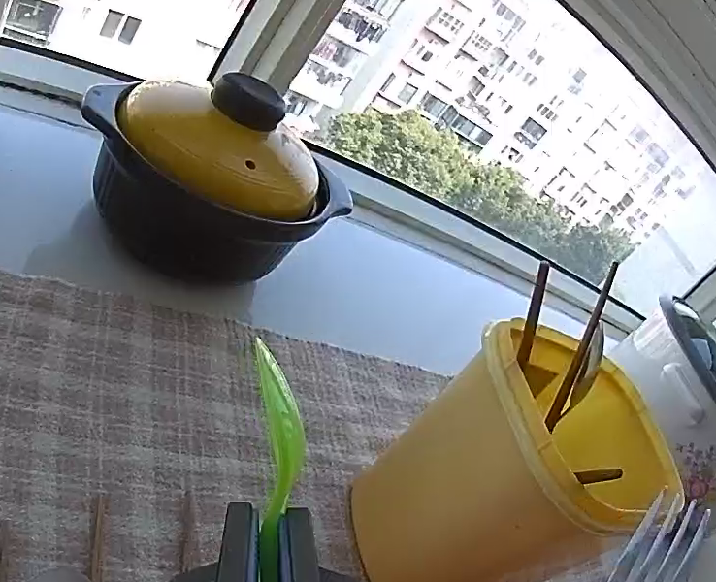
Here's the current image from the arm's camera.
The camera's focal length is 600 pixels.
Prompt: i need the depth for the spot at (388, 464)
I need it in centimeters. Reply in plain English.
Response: 31.5 cm or so.

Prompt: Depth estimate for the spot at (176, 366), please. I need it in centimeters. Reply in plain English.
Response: It's 33.0 cm away.

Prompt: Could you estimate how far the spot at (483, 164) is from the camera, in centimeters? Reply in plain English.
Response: Somewhere near 69.9 cm.

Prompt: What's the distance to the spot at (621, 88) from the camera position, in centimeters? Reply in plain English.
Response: Roughly 65.8 cm from the viewpoint.

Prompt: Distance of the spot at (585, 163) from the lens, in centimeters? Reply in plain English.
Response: Depth: 73.4 cm.

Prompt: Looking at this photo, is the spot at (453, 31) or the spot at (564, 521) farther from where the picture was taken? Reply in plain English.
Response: The spot at (453, 31) sits farther back.

